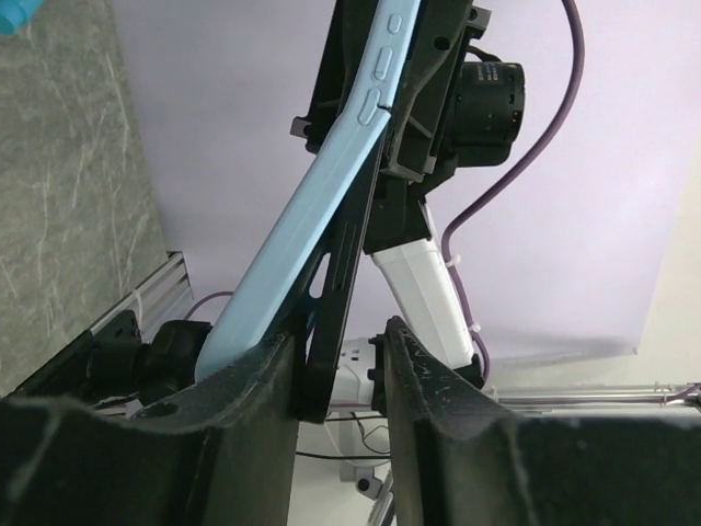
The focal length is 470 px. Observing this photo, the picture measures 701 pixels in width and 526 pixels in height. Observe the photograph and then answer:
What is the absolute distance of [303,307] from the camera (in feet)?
0.440

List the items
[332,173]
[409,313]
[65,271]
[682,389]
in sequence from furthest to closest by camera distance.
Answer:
[682,389], [65,271], [409,313], [332,173]

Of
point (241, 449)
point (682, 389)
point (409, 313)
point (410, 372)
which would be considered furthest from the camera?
point (682, 389)

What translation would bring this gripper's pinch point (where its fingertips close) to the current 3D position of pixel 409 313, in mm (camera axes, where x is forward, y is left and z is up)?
(292, -56, -29)

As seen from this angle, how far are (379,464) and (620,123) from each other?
735 mm

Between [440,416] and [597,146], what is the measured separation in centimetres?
80.7

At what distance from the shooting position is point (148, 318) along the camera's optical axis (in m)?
0.711

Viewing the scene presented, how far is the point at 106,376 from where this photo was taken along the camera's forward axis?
1.780 ft

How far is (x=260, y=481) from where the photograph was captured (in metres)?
0.079

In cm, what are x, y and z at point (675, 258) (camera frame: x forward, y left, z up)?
(86.5, -61.3, 0.9)

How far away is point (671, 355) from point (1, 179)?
1.160 m

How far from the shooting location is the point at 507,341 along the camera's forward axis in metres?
0.922

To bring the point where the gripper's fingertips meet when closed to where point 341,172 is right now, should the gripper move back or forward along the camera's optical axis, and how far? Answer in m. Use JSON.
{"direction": "back", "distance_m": 0.021}

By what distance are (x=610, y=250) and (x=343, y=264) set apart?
84.9 cm

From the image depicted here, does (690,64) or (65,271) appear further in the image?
(690,64)

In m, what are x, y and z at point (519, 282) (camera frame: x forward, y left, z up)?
(0.862, -0.313, -0.035)

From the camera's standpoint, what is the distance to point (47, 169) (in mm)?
518

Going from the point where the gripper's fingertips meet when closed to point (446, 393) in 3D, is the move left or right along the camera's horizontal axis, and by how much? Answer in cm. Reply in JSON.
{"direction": "right", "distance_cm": 1.8}

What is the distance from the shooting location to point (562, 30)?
26.32 inches

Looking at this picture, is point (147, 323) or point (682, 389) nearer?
point (147, 323)

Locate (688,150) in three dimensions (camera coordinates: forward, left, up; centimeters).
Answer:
(75.4, -55.6, 18.5)

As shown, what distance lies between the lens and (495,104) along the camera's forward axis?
1.012 feet

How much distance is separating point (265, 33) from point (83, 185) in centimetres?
32.5

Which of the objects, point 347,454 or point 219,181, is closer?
point 219,181

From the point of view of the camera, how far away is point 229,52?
0.690m

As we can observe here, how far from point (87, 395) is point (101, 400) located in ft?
0.054

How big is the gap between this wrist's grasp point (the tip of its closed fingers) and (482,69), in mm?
236
